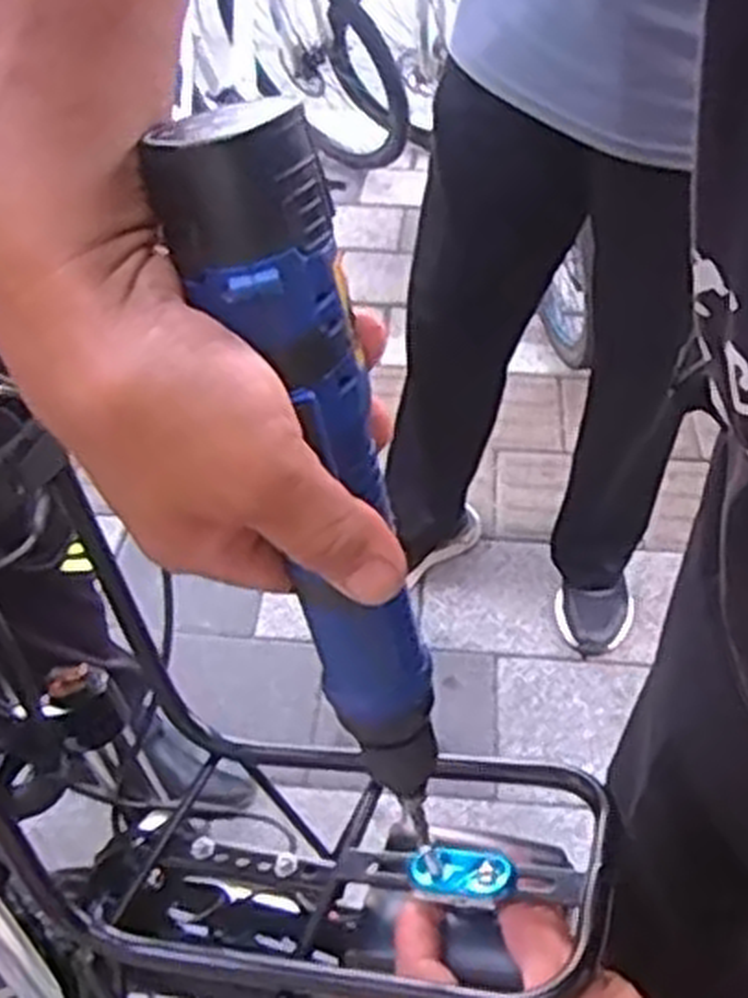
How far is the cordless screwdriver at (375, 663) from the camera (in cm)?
35.7
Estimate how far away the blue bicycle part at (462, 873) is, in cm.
46.2
